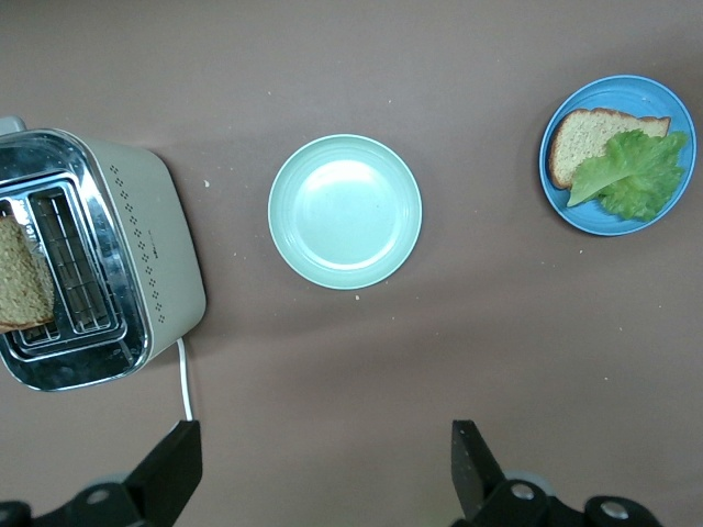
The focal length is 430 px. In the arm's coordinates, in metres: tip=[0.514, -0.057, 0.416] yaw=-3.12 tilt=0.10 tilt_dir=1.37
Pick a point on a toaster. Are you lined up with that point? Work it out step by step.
Toaster: pixel (96, 205)
Going straight down, the gripper lands at: (354, 255)
Offset right in the image ≈ -0.234 m
Offset up in the image ≈ 0.079 m
Image right, in the arm's axes = (cos(yaw), sin(yaw)) = (cos(-3.12), sin(-3.12)) = (-1.000, -0.022)
Image up, in the arm's axes = (-sin(yaw), cos(yaw)) = (0.022, -1.000)
Move = offset right × image right + offset up × image up = -0.234 × (-1.000, -0.022) + 0.079 × (0.022, -1.000) = (0.236, -0.074) m
Goal = tip + move = (0.514, -0.057) + (0.236, -0.074) = (0.750, -0.131) m
Length of the move = √(0.236² + (-0.074)²) = 0.247 m
Lined up (within 0.02 m)? 0.247 ≥ 0.02, so no
